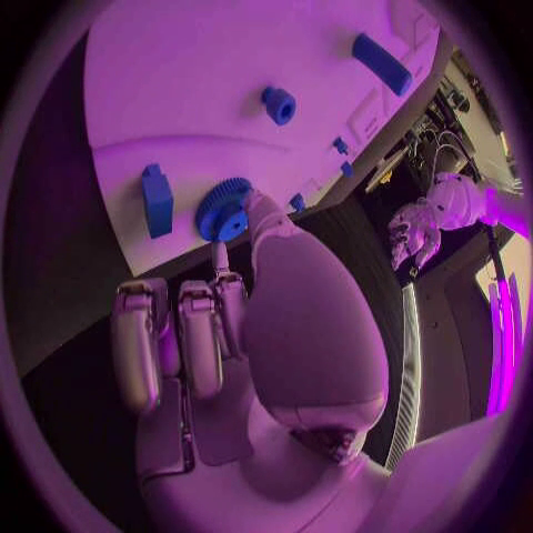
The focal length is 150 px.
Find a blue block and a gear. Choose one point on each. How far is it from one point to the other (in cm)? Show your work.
Blue block: at (156, 200), depth ≈ 5.5 cm
Gear: at (225, 212), depth ≈ 11.9 cm
Difference in the image plane ≈ 2.1 cm
Depth difference = 11.9 - 5.5 = 6.4 cm
Distance = √(difference in the image plane² + depth difference²) = √(2.1² + 6.4²) = 6.7 cm
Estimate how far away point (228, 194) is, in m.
0.111
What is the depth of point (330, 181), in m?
0.280
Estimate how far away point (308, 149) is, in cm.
14.2
